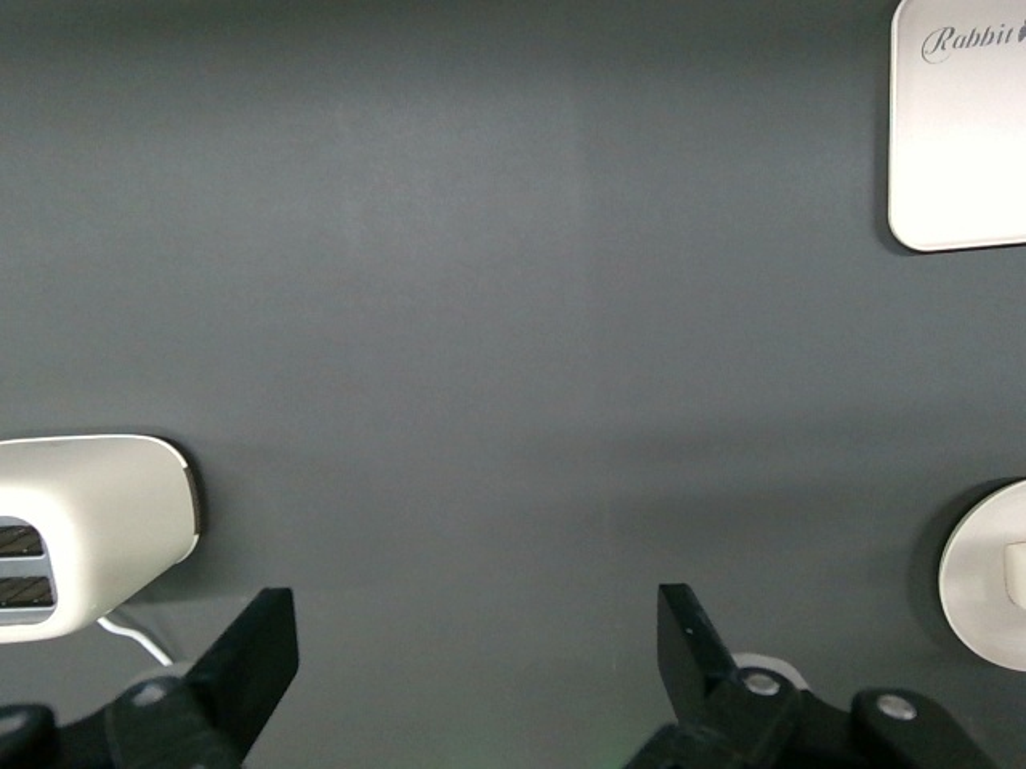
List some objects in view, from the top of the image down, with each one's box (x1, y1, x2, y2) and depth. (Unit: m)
1. white rectangular box: [890, 0, 1026, 252], 0.534 m
2. white round lid: [939, 481, 1026, 671], 0.586 m

